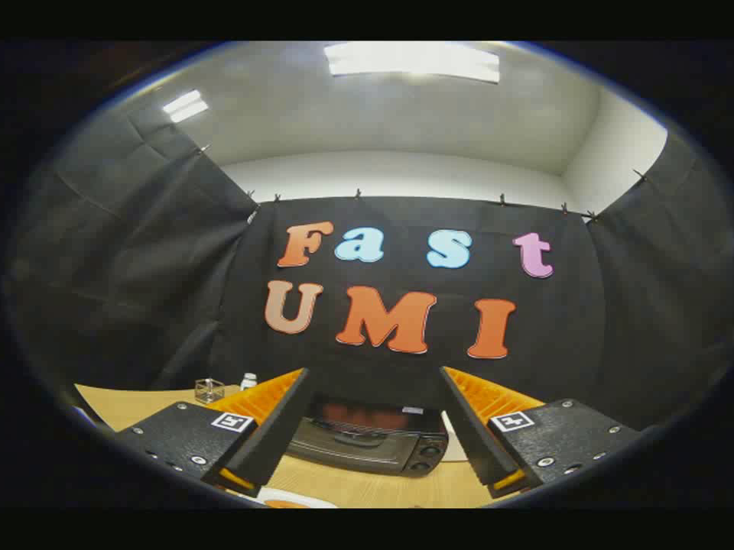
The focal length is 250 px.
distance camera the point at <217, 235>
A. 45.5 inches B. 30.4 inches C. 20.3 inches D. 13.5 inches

A. 45.5 inches

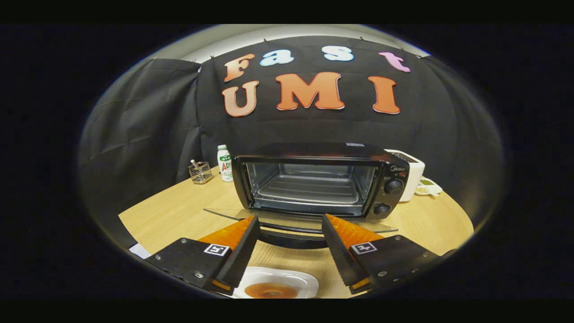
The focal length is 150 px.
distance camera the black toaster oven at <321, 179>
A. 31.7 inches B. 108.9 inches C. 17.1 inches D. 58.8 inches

C. 17.1 inches

